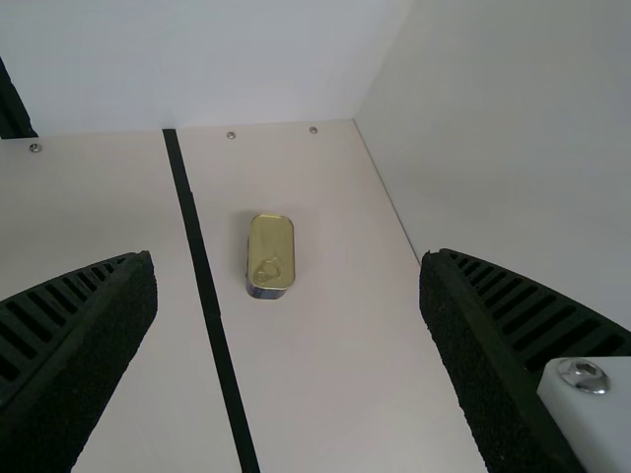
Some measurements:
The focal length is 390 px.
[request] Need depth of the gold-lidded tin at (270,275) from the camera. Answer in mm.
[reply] 461 millimeters
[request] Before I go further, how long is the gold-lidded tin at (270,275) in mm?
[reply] 107 millimeters
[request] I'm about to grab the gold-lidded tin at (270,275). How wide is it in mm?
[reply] 55 millimeters
